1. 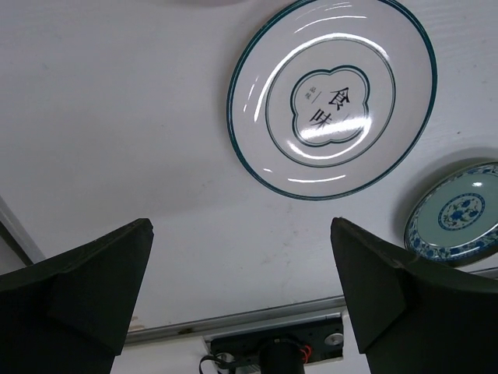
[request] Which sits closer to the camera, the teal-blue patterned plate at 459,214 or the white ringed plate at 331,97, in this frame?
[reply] white ringed plate
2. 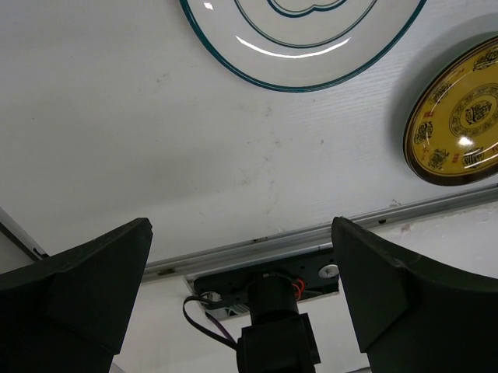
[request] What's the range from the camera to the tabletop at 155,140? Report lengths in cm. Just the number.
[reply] 27.6
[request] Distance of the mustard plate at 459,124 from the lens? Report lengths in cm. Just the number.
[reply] 29.3
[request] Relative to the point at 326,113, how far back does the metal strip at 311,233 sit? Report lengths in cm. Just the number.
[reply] 10.1
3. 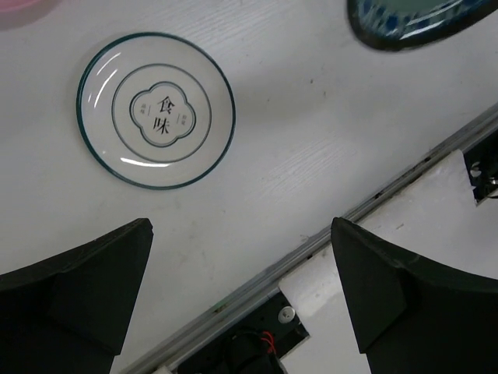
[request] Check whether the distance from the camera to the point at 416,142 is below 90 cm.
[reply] yes
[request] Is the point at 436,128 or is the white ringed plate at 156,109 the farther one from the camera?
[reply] point at 436,128
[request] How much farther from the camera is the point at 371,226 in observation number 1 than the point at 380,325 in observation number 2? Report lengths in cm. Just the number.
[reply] 25.9
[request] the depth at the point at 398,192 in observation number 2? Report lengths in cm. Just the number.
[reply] 35.3
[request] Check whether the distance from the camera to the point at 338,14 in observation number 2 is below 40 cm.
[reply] yes
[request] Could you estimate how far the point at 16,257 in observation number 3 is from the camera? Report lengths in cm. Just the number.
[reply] 35.4
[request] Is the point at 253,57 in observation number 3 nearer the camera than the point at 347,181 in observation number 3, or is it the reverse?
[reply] point at 253,57 in observation number 3
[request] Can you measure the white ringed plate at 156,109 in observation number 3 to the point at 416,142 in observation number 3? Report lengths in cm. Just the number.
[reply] 42.1
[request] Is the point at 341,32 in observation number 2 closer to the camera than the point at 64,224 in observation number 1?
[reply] yes
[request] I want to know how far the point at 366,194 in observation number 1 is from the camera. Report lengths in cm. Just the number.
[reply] 32.9
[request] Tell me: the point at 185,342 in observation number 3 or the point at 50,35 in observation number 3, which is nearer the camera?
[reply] point at 50,35 in observation number 3
